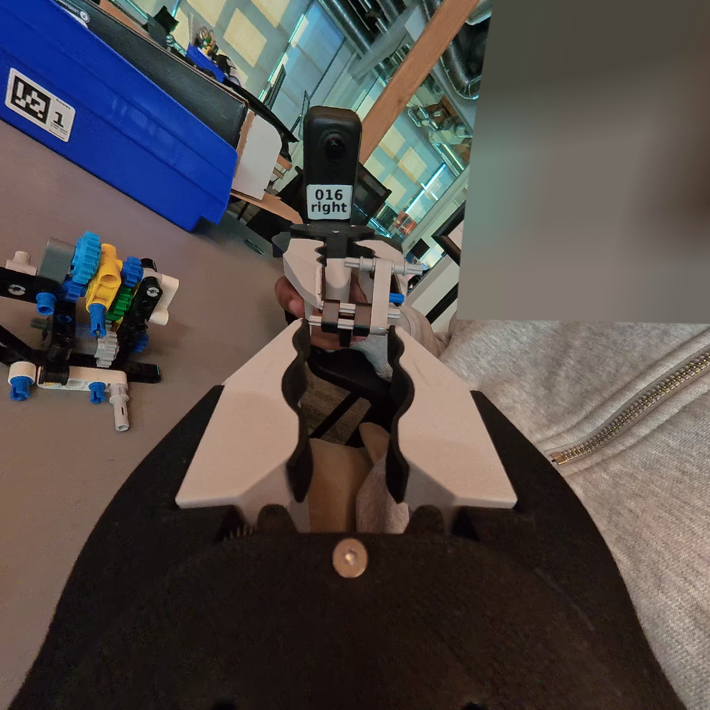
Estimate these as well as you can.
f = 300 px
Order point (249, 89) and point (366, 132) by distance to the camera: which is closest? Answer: point (366, 132)
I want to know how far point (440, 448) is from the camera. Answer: 7 centimetres
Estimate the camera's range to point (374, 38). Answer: 428 centimetres
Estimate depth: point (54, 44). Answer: 23 centimetres
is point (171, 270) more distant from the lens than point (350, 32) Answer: no
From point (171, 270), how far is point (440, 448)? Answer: 28 centimetres
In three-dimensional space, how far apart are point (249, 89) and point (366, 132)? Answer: 382 centimetres
